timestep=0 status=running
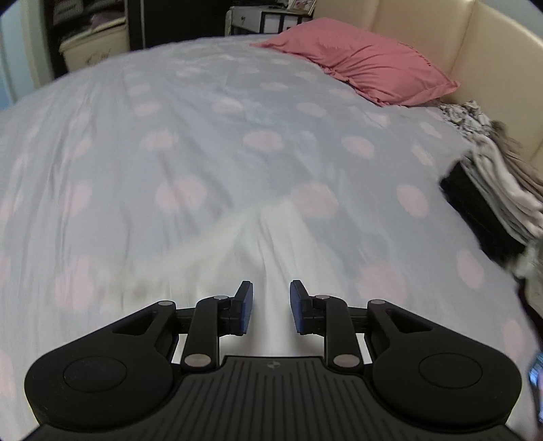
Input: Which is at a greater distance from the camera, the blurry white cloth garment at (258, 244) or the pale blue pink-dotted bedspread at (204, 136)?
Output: The pale blue pink-dotted bedspread.
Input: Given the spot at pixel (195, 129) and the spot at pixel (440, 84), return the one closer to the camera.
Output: The spot at pixel (195, 129).
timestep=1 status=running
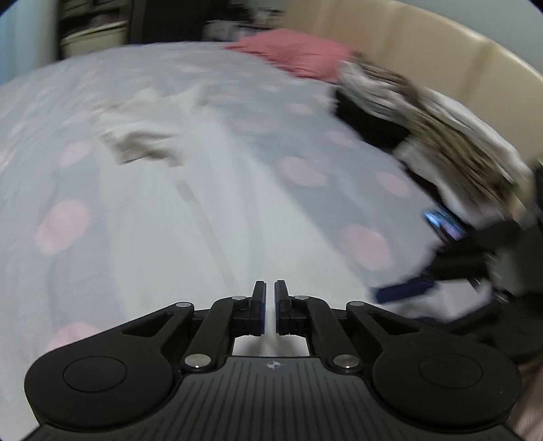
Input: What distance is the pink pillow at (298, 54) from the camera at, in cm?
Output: 88.9 cm.
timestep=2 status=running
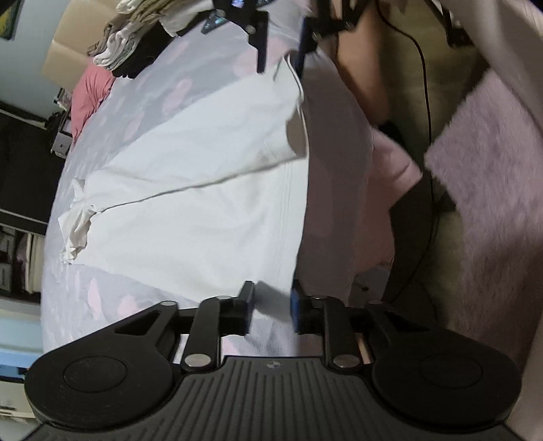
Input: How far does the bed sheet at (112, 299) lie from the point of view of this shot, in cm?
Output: 28.6 cm.
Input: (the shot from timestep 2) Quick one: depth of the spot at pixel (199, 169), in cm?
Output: 22.2 cm.
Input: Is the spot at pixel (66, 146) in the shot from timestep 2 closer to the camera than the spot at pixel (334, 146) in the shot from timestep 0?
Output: No.
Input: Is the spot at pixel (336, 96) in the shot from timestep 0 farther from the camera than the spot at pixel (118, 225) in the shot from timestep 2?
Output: Yes.
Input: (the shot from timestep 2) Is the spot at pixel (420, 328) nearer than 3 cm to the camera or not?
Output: No.
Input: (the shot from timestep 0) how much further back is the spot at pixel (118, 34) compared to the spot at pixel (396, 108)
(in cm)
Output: 68.0 cm.
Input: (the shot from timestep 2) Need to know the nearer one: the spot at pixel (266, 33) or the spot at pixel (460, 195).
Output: The spot at pixel (266, 33).
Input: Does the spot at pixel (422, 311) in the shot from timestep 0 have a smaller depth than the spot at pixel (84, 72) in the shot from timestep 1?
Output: Yes.
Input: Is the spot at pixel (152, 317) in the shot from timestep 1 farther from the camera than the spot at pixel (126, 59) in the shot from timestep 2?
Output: No.
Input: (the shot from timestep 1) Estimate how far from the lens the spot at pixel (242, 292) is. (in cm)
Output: 21.5 cm.
